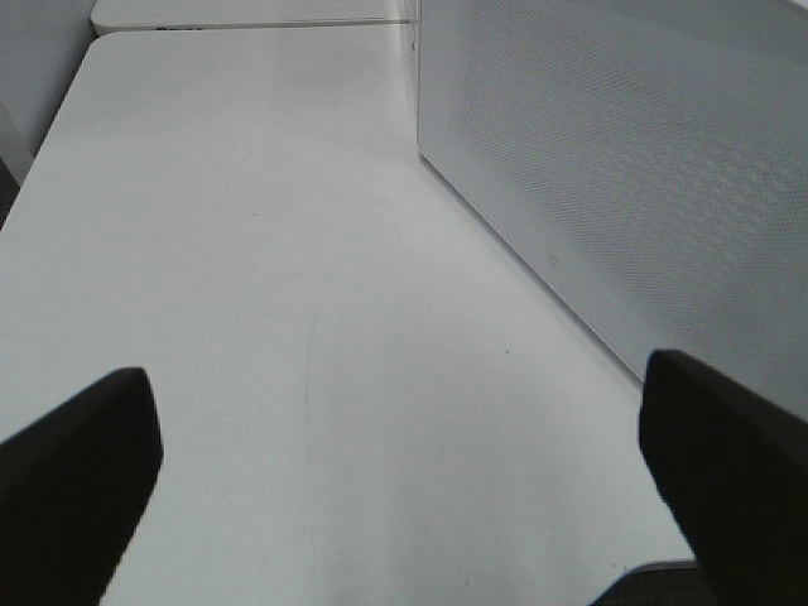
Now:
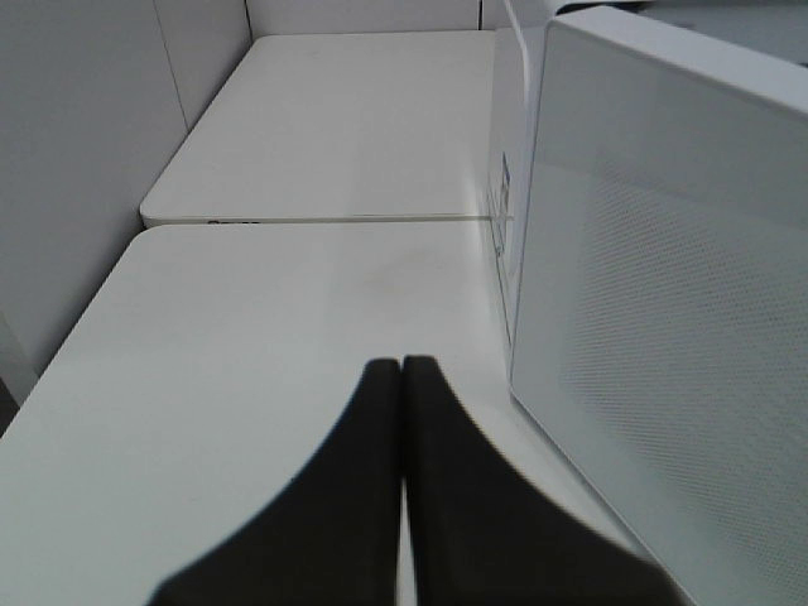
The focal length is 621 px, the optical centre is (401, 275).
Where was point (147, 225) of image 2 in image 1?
[99, 33]
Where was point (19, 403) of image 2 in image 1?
[20, 180]
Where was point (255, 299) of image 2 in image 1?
[209, 92]
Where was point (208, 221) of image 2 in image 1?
[156, 28]
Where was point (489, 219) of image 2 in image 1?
[408, 22]
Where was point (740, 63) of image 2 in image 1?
out of view
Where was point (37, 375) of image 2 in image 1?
[32, 155]
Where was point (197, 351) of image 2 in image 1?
[165, 133]
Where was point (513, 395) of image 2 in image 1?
[421, 154]
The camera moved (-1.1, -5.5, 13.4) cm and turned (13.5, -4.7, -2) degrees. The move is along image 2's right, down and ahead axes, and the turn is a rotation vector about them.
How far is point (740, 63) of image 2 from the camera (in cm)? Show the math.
Same point in image 1: out of view, so can't triangulate
Depth ≈ 21.6 cm
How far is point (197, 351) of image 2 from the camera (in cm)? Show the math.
Same point in image 1: (165, 133)
Lens distortion: small
Without the rotation = (165, 133) rotated by (-13.5, 4.7, 2) degrees = (229, 277)
Disparity in y = 277 - 351 = -74 px
Pixels from centre = 277 - 275 = 2 px
Depth = (focal length · move down - pixels from centre · move ahead) / disparity = (621 · (-5.5) - 2 · 13.4) / (-74) = (-3415.5 - 26.8) / (-74) = -3442.3 / (-74) = 46.5 cm
